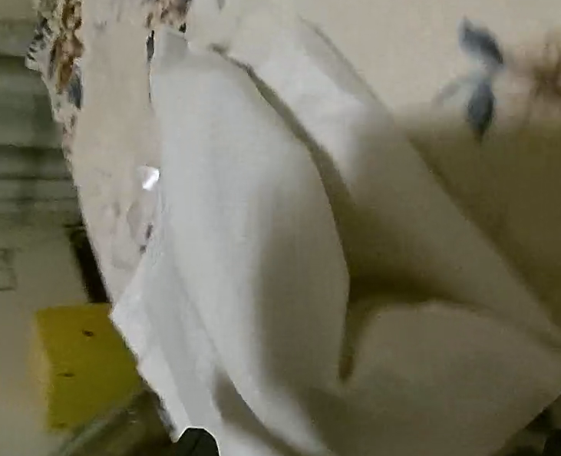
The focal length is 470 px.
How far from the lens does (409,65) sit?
147mm

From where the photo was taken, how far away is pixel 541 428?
0.122 metres

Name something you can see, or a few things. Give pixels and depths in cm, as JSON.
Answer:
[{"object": "yellow box", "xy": [76, 362], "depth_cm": 102.5}]

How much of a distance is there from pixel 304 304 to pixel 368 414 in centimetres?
3.8

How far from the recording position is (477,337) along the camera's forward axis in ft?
0.382

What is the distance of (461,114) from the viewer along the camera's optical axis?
0.439ft

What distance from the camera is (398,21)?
147 mm

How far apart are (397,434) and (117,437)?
3.168 feet

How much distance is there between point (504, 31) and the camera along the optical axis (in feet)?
0.386

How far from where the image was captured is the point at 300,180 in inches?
5.96

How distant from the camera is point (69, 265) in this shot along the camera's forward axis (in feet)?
5.309

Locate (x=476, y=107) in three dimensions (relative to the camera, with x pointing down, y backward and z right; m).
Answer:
(-0.038, -0.129, 0.057)

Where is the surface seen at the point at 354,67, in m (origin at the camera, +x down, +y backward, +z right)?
(-0.060, -0.165, 0.025)

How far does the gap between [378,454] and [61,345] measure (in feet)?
3.574

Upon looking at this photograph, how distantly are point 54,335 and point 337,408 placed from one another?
110.1 cm
